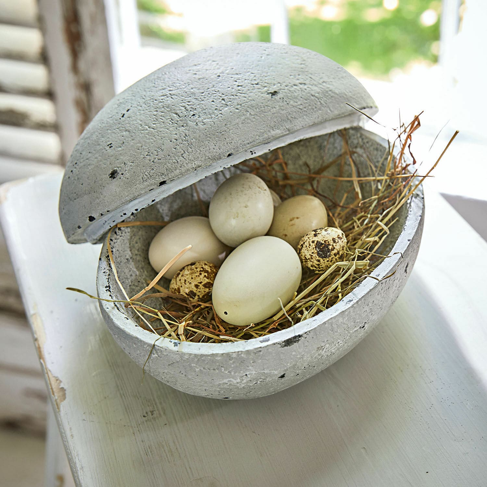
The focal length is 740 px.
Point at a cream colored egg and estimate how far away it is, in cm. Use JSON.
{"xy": [256, 280], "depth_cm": 42.3}
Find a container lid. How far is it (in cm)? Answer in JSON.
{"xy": [200, 127], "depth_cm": 41.6}
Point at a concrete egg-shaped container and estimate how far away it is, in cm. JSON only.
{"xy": [205, 152], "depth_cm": 41.5}
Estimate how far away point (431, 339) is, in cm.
45.2
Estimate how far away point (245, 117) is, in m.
0.417
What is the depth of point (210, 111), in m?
0.418
